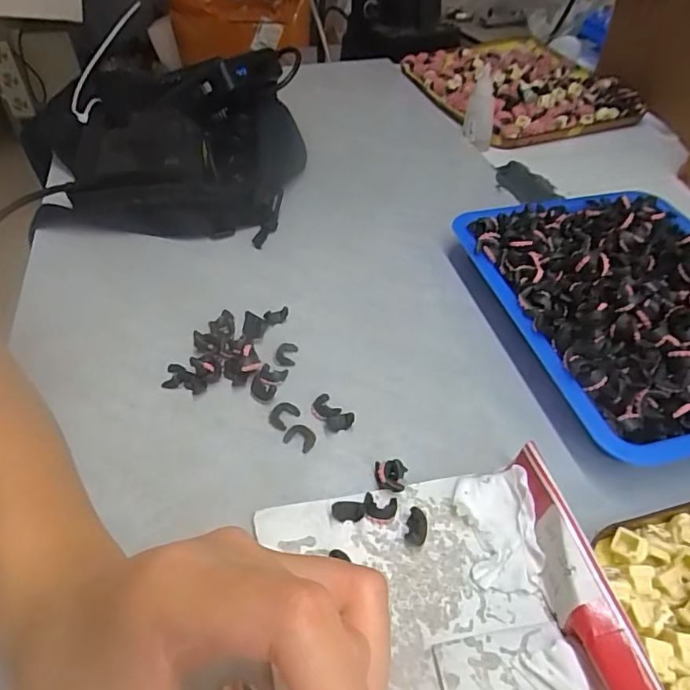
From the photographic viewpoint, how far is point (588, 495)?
0.842ft

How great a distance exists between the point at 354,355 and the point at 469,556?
0.133 metres

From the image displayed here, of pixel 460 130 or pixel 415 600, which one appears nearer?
pixel 415 600

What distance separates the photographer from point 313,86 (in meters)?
0.631

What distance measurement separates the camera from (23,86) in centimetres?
196.4

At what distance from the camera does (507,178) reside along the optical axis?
467 millimetres

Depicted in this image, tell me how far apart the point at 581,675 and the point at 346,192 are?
0.379 m

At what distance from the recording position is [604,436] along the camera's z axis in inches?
9.88

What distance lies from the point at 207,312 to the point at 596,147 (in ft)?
1.441

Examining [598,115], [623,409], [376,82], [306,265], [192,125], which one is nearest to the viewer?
[623,409]

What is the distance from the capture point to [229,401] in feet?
0.956

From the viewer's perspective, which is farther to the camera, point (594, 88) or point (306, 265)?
point (594, 88)

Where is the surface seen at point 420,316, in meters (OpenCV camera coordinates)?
(0.050, -0.019, 0.341)

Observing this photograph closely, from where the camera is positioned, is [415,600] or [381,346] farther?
[381,346]

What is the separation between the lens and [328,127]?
0.561 metres

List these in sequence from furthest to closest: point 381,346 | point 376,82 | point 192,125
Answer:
point 376,82 → point 192,125 → point 381,346

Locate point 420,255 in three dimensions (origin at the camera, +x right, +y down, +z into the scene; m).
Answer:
(0.057, -0.067, 0.386)

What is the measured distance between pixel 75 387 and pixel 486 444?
9.15 inches

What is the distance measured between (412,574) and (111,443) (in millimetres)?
167

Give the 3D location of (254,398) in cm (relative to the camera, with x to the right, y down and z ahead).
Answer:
(-5.2, 3.1, 29.2)

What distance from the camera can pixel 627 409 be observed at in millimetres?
261

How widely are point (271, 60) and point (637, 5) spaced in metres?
0.402

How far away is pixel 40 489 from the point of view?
0.699 feet
